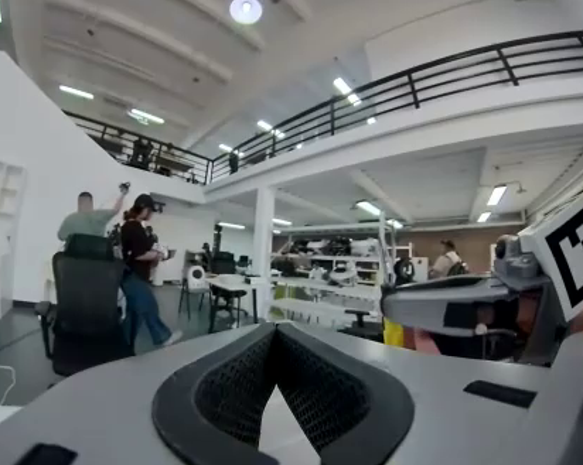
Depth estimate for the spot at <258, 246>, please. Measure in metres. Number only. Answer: 3.690
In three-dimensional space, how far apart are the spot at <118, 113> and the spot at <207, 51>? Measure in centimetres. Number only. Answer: 419.1
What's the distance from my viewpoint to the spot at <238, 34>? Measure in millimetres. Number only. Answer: 3765
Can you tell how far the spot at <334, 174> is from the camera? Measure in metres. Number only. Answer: 3.015
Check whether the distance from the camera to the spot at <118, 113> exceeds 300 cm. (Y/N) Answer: Y
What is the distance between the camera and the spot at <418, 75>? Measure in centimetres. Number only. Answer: 229.9
